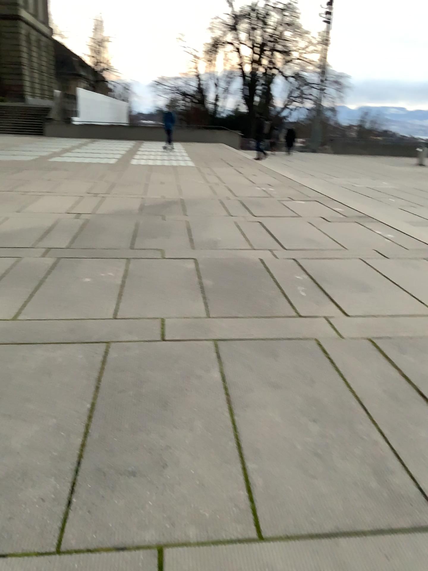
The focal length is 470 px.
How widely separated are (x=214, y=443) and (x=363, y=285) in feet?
9.12

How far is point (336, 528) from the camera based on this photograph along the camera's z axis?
72.0 inches

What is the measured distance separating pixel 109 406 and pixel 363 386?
4.89 feet

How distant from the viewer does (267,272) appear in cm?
479

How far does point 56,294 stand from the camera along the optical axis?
13.4 ft

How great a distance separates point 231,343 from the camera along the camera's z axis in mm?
3346

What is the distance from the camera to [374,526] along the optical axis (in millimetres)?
1845

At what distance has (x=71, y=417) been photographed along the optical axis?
244 cm

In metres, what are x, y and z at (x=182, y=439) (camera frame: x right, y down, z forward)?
(-0.15, 0.78, 2.31)

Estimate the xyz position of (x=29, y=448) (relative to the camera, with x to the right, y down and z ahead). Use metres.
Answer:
(-0.86, 0.79, 2.21)

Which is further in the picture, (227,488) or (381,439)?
(381,439)

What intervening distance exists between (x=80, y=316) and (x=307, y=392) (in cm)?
186

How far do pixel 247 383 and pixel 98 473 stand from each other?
3.48ft

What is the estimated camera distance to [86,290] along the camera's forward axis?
13.8 feet

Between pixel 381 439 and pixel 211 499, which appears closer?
pixel 211 499

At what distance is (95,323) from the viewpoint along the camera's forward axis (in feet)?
11.7

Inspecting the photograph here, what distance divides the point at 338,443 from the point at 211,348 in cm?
118

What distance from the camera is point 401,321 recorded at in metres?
3.79

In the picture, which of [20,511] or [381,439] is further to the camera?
[381,439]

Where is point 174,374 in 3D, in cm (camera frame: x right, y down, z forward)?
(-24, 59, 290)

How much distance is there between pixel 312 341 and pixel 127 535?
79.0 inches
